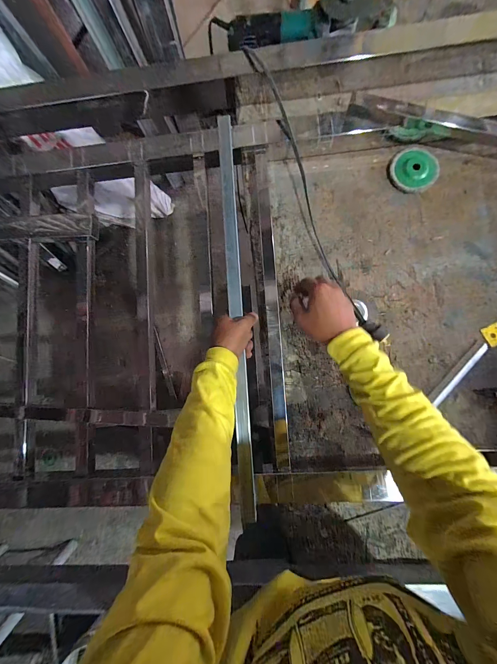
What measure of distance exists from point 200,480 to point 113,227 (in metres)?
1.389

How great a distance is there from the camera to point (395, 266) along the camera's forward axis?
55.1cm

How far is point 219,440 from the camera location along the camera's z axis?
344mm

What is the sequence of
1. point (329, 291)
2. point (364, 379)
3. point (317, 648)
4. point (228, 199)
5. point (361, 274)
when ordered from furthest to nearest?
point (361, 274)
point (228, 199)
point (329, 291)
point (364, 379)
point (317, 648)

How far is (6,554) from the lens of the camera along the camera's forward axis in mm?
1267

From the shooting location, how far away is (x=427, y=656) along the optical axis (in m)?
0.197

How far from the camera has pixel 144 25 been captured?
0.961 metres

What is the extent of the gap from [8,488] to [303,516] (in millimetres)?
1545

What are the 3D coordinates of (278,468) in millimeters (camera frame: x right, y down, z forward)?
(55, 246, 480)

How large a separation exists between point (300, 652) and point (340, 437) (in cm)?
33.4

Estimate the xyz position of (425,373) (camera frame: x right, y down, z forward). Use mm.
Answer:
(343, 80, 519)

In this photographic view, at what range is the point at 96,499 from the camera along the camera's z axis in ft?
3.563

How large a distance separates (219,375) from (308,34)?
733 millimetres

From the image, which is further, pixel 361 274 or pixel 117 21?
pixel 117 21

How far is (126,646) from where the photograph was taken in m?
0.194

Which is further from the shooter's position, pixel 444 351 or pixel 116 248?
pixel 116 248

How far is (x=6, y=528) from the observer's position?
1271 mm

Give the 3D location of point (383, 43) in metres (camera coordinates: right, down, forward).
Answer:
(0.285, -0.609, 0.571)

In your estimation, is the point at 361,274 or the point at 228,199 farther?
the point at 361,274

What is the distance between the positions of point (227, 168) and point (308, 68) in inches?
12.34

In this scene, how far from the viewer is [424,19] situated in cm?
59.0

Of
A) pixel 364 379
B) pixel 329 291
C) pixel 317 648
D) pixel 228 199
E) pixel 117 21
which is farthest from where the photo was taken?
pixel 117 21

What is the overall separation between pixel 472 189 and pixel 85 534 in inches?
81.30
